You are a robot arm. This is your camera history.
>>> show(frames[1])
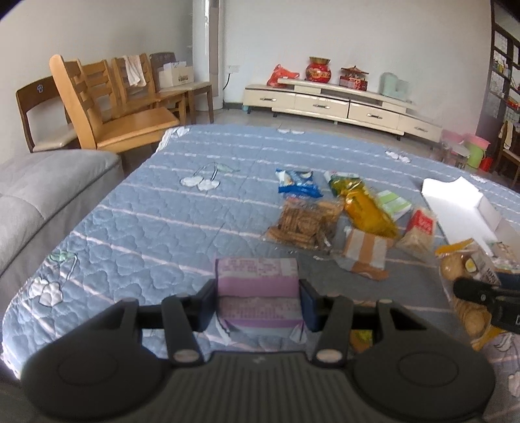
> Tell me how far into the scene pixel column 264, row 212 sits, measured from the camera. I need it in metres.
0.296 m
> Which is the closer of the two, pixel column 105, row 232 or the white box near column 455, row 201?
Pixel column 105, row 232
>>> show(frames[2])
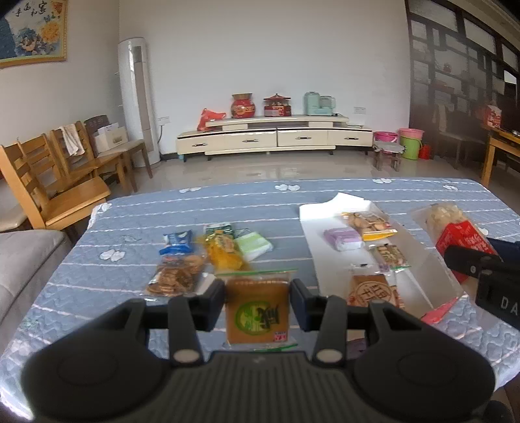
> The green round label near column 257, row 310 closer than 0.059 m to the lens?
No
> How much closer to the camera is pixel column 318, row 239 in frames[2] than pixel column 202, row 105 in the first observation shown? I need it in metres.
1.795 m
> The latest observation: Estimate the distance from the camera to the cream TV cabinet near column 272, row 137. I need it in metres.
2.398 m
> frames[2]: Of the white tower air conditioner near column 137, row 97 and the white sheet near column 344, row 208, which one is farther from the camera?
The white tower air conditioner
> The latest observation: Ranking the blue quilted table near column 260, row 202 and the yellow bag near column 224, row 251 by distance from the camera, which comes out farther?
The blue quilted table
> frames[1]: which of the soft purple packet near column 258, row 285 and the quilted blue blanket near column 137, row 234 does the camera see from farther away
The quilted blue blanket
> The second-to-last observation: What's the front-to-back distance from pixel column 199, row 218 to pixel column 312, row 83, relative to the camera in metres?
1.756 m
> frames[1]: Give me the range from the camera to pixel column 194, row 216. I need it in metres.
0.286 m
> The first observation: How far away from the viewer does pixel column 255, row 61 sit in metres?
2.156 m
